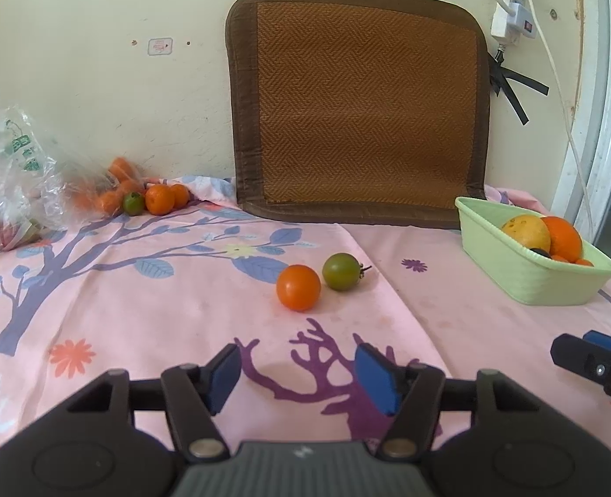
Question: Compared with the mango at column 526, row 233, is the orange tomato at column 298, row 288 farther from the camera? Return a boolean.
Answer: false

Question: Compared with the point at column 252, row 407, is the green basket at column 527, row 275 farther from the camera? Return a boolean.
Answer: true

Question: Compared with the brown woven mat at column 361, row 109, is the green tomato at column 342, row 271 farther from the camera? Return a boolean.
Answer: false

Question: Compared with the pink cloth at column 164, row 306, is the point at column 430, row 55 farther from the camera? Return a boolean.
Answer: true

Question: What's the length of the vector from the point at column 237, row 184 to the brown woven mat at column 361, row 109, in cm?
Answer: About 19.8 cm apart.

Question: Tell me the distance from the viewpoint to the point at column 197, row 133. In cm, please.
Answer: The depth is 41.1 cm.

